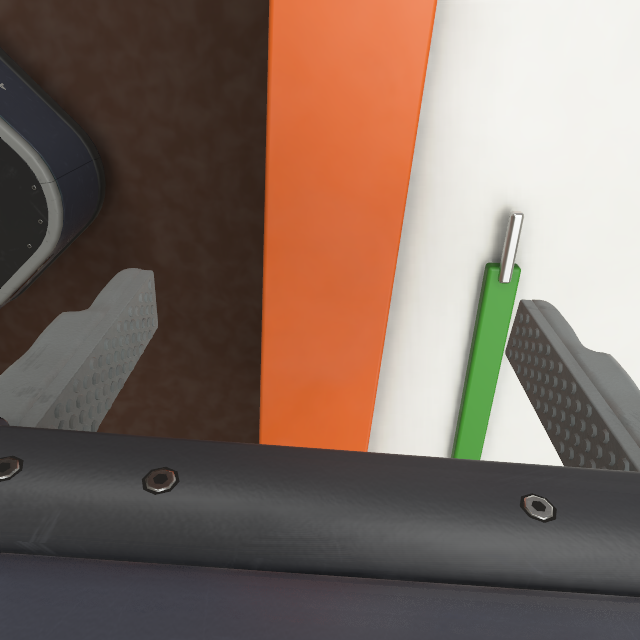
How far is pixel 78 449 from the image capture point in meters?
0.07

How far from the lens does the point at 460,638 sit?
5.3 centimetres

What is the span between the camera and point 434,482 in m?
0.07

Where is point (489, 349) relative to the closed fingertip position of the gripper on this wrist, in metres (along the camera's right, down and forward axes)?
(0.083, 0.017, 0.107)

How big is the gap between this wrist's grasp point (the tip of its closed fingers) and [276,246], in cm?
7.8

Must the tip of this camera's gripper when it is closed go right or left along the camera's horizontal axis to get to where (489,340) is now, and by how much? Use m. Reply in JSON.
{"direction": "right", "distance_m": 0.082}

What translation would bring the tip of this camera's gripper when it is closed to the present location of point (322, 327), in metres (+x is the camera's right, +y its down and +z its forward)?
(-0.003, 0.006, 0.087)

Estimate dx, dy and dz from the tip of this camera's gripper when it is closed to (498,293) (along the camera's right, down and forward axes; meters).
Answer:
(0.082, -0.011, 0.091)

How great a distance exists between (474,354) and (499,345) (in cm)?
1.3

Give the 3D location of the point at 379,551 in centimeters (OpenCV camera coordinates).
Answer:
(0.7, 2.8, 6.3)

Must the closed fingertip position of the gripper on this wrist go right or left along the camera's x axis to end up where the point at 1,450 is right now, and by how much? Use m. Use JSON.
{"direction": "left", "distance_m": 0.048}

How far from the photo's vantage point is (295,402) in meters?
0.27

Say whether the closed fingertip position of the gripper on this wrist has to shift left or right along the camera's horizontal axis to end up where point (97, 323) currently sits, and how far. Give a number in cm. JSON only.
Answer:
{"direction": "left", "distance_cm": 5.9}

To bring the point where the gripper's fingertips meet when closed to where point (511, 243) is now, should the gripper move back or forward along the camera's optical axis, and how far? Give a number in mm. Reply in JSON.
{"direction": "forward", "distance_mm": 76}

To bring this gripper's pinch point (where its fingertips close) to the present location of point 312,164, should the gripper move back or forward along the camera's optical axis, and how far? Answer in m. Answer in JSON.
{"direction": "forward", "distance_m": 0.050}

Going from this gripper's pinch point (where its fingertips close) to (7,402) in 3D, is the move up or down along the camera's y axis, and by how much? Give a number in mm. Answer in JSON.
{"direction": "down", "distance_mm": 18}

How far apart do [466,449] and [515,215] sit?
0.14 m

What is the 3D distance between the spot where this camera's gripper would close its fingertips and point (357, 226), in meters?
0.07

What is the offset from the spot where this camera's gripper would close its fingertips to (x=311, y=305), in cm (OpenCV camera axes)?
(-0.9, -0.4, 8.1)
